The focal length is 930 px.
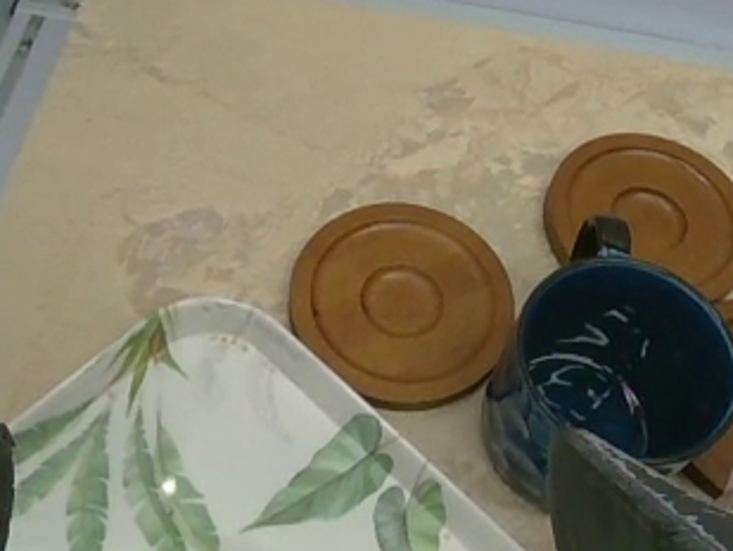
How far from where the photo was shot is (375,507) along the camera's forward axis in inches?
15.79

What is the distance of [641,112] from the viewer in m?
0.539

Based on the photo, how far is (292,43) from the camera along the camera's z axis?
1.768 feet

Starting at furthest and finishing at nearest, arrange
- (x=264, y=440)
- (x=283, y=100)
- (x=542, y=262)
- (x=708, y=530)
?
(x=283, y=100) > (x=542, y=262) > (x=264, y=440) > (x=708, y=530)

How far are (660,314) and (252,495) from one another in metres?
0.189

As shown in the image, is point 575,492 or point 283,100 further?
point 283,100

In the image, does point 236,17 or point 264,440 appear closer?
point 264,440

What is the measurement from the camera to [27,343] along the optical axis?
42.9 cm

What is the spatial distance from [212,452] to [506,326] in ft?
0.495

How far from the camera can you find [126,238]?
1.518 feet

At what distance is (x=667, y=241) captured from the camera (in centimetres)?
48.7

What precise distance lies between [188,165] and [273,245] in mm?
67

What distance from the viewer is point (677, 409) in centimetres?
38.9

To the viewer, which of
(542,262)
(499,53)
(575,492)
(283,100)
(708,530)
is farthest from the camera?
(499,53)

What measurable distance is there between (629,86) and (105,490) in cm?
36.9

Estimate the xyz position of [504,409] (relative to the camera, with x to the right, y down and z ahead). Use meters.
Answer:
(0.057, 0.056, 0.386)

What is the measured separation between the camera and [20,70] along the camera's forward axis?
1.748 feet

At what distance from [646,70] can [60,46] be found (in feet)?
1.137

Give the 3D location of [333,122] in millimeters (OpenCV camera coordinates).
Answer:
(-19, -84, 513)

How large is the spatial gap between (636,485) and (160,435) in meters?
0.321

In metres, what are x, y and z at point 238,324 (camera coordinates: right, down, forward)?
(-0.061, 0.023, 0.435)

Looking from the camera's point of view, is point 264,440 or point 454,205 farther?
point 454,205

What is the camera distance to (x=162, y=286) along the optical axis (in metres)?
0.451
